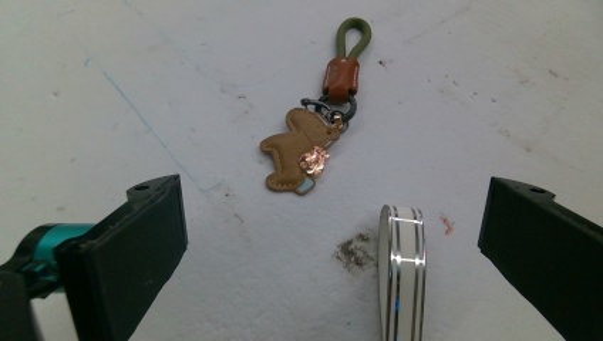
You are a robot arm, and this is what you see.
Prompt: Find the depth of the keychain at (313, 138). Reply in plain English.
Response: The camera is separated from the keychain at (313, 138) by 18cm.

Prompt: Find the depth of the silver metal strip at (401, 264). Reply in plain English.
Response: The camera is separated from the silver metal strip at (401, 264) by 14cm.

Prompt: Find the depth of point (305, 68). Reply in plain English.
Response: The camera is separated from point (305, 68) by 23cm.

